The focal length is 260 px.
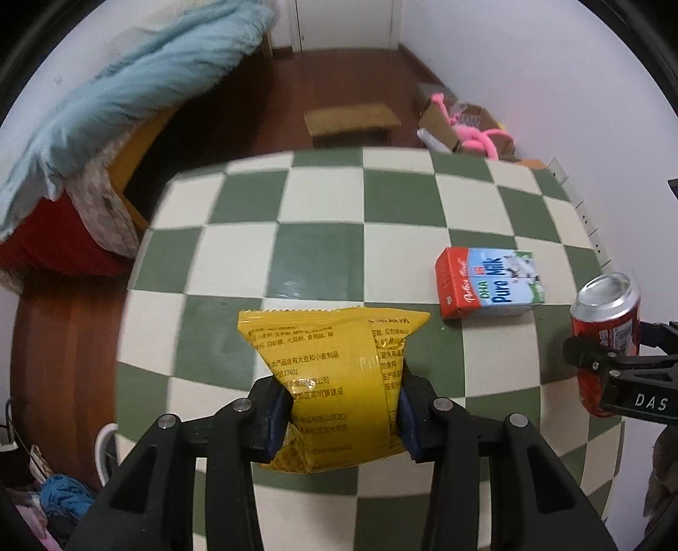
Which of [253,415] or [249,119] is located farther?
[249,119]

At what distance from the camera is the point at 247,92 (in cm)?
116.5

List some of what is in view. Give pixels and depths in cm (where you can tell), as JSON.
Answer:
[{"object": "pink toy", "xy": [470, 132], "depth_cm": 66.1}, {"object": "light blue blanket", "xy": [127, 85]}, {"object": "low brown stool", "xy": [352, 123], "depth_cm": 66.4}, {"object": "yellow snack packet", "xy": [335, 373], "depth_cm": 8.8}]

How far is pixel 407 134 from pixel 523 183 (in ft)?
2.773

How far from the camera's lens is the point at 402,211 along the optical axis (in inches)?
10.01

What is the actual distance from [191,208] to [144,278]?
0.324 feet

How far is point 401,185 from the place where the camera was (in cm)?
26.9

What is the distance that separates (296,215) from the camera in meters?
0.253

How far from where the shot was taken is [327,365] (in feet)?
0.295

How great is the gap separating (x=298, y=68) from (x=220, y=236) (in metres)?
1.840

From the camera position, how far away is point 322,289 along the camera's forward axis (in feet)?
0.729

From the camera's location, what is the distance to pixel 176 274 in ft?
0.753

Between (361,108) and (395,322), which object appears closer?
(395,322)

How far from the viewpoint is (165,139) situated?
3.288 ft

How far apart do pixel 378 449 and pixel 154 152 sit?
4.970 ft

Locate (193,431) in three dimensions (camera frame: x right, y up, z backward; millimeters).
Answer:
(-48, -46, -65)

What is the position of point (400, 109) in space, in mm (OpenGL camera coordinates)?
(293, 886, -1051)

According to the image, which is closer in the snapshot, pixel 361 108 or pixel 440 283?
pixel 440 283
